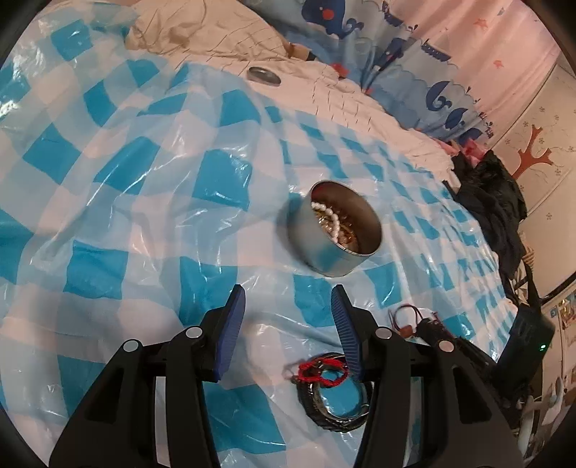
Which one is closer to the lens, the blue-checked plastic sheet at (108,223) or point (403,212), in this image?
the blue-checked plastic sheet at (108,223)
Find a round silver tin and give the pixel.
(338,230)
